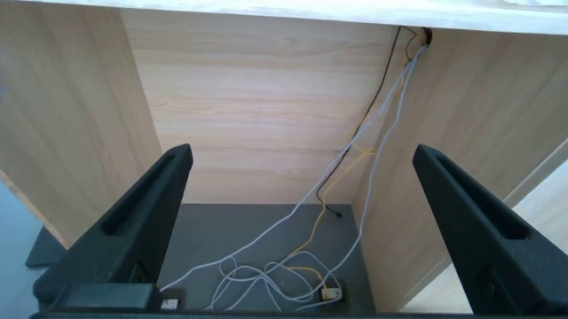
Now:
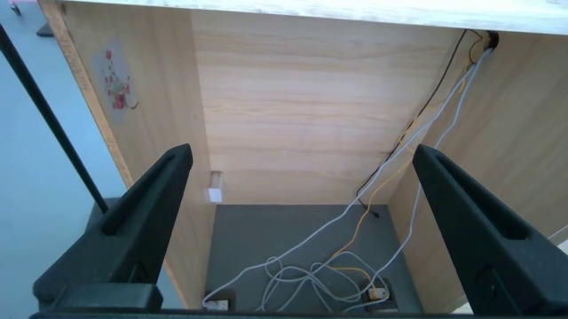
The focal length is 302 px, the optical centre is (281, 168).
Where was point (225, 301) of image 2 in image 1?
[175, 300]
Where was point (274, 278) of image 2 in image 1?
[226, 277]
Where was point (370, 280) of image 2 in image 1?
[322, 280]
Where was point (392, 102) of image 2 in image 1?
[339, 100]
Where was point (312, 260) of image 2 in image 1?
[268, 259]
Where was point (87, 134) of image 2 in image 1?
hidden
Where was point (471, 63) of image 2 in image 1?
[408, 59]
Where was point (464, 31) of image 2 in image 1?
[399, 28]
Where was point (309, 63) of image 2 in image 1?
[247, 60]
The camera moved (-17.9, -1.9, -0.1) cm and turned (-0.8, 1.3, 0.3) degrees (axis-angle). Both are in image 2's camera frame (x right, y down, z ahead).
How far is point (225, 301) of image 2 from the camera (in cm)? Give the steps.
In image 1: (175, 300)
Lens distortion: small
Corrected for the turn = (175, 300) rotated by (0.8, -1.3, -0.3) degrees = (169, 297)
Shift in x = 169 - 225 = -56 px
Pixels from centre = 169 - 281 = -112 px
Depth = (focal length * move right - pixels from centre * move ahead) / shift = (302 * (-17.9) - (-112) * (-0.1)) / (-56) = (-5405.8 - 11.2) / (-56) = -5417 / (-56) = 96.7 cm
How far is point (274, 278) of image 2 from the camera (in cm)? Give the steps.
In image 1: (226, 277)
Lens distortion: small
Corrected for the turn = (226, 277) rotated by (0.8, -1.3, -0.3) degrees = (220, 273)
Shift in x = 220 - 274 = -54 px
Pixels from centre = 220 - 281 = -61 px
Depth = (focal length * move right - pixels from centre * move ahead) / shift = (302 * (-17.9) - (-61) * (-0.1)) / (-54) = (-5405.8 - 6.1) / (-54) = -5411.9 / (-54) = 100.2 cm
